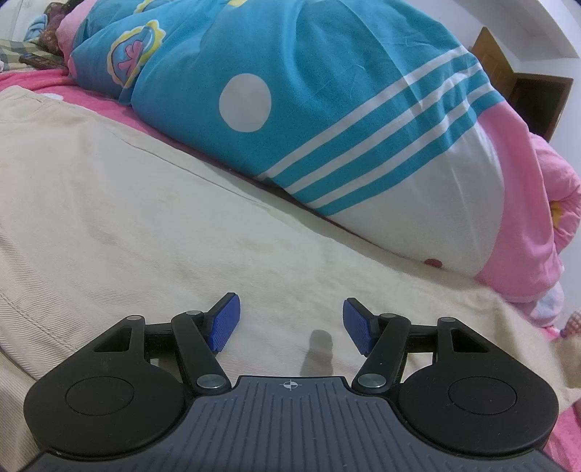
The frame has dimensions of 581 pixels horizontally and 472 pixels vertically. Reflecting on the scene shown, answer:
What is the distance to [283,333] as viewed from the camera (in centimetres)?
15.6

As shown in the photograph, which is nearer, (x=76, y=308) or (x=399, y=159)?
(x=76, y=308)

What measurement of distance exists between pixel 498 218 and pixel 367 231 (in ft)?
0.491

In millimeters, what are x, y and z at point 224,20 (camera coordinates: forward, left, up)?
(236, 75, 254)

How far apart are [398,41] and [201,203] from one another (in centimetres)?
23.9

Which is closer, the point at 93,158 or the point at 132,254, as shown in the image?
the point at 132,254

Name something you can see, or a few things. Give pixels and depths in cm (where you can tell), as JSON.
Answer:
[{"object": "pink bed sheet", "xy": [33, 78]}, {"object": "wooden door", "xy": [494, 61]}, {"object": "cream garment", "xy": [127, 203], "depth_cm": 18.0}]

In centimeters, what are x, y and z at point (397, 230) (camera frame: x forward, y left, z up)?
(26.0, -11.1, 0.7)

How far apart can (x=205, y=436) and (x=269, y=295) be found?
134mm

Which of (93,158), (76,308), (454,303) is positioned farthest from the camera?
(454,303)

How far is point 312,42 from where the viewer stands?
0.681ft

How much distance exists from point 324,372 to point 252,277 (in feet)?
0.263

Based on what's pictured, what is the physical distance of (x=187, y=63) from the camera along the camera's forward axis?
0.816 ft

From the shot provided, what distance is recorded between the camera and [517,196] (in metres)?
0.207

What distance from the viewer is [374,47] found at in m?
0.195

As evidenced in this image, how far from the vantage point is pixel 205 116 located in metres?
0.259

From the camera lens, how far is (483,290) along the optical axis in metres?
0.277

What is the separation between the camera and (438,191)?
0.740 feet
